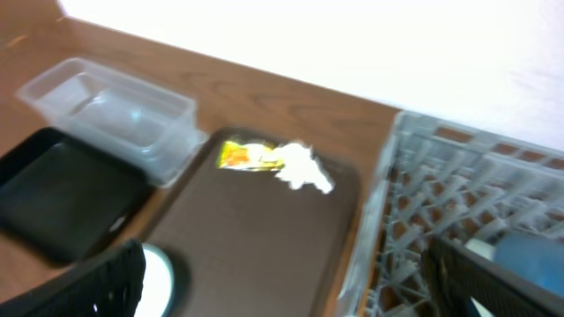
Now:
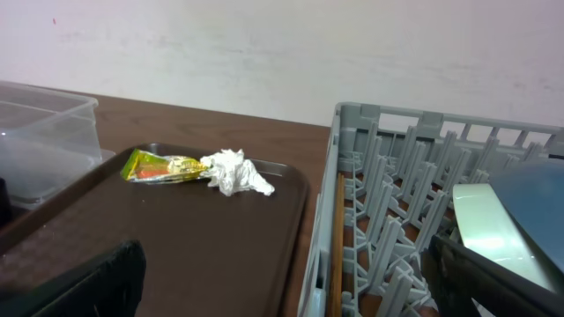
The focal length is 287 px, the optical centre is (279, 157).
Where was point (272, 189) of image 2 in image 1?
[331, 188]
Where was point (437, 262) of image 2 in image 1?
on the gripper
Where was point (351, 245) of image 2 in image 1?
[381, 250]
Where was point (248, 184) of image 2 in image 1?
[310, 180]
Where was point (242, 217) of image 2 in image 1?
[306, 210]
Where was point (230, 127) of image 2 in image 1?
[297, 101]
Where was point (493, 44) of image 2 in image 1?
out of view
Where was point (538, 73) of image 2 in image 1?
out of view
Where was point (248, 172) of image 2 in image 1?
[313, 170]
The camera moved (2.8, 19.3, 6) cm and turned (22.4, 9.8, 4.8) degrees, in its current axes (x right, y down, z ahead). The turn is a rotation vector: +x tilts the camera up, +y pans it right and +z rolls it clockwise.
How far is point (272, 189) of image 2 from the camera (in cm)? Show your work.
Same point in image 1: (331, 188)
Lens distortion: small
Without the rotation = (331, 188) rotated by (-22.4, -9.8, -4.8) degrees = (292, 308)
Disparity in y = 308 - 189 = 119 px
Pixels from centre = 308 - 157 = 151 px
Depth = (focal length · move down - pixels from centre · move ahead) / disparity = (287 · 19.3 - 151 · 6) / 119 = (5539.1 - 906) / 119 = 4633.1 / 119 = 38.9 cm
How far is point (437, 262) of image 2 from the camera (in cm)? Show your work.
Same point in image 1: it moves with the camera, so can't triangulate
Estimated depth ≈ 8.9 cm
